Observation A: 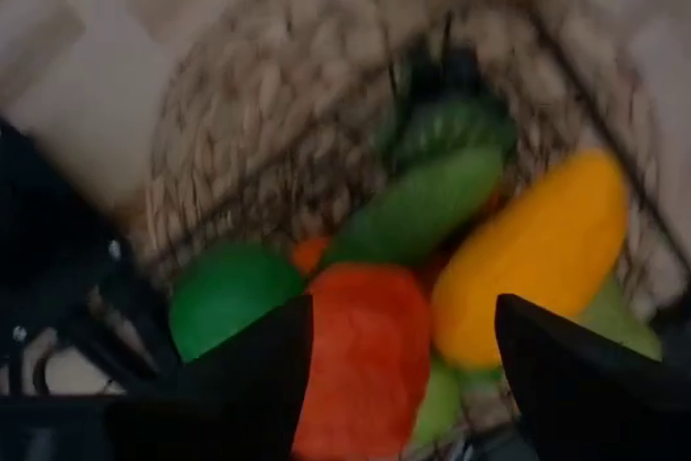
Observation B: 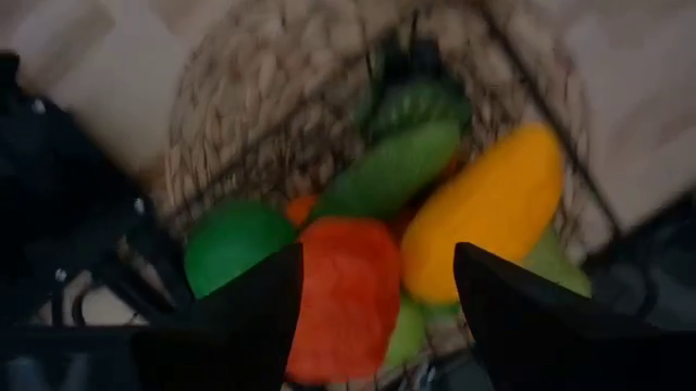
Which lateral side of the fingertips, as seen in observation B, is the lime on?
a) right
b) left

b

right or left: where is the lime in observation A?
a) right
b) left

b

